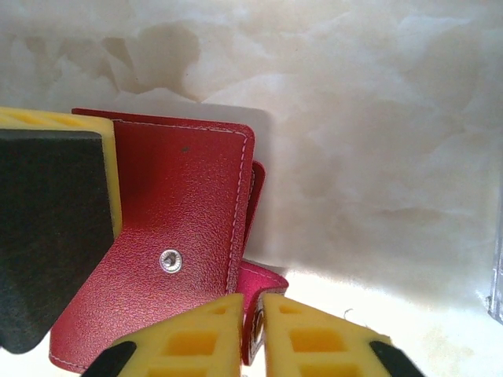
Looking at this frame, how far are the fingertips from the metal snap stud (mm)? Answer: 39mm
